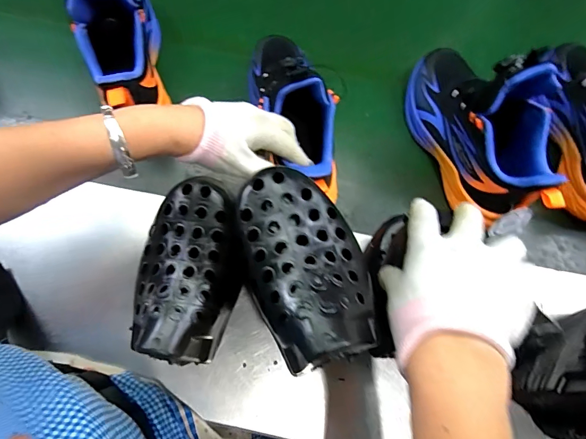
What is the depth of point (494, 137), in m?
0.38
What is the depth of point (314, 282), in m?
0.22
